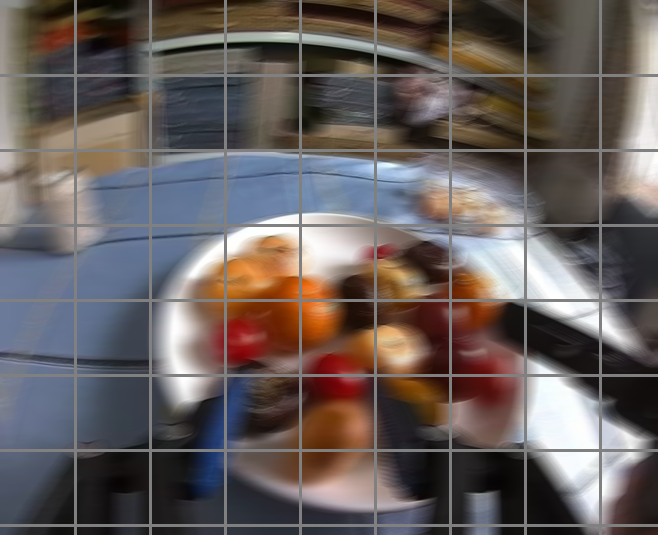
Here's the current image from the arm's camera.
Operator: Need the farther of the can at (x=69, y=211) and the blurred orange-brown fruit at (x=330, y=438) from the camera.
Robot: can
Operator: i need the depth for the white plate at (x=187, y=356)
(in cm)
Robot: 16.0
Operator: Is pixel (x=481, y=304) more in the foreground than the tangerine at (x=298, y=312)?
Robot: no
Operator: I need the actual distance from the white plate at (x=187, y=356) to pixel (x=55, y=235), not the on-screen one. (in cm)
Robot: 24.9
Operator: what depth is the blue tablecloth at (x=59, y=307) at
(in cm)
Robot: 19.4
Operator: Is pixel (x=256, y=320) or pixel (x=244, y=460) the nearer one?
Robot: pixel (x=244, y=460)
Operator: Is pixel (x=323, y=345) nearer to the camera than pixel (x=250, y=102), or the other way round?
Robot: pixel (x=323, y=345)
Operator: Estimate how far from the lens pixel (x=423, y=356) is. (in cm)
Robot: 19.0
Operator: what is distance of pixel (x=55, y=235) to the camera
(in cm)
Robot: 23.3
